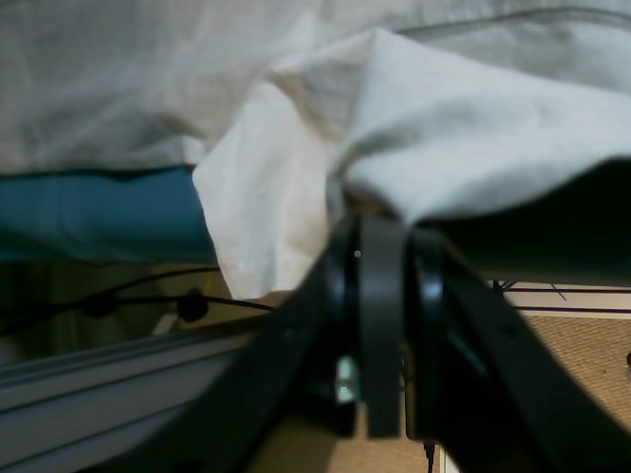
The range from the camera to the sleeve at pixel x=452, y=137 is 12.1 centimetres.
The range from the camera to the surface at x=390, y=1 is 17.7 centimetres.
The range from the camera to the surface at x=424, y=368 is 9.1 centimetres.
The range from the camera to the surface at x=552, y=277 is 16.1 centimetres.
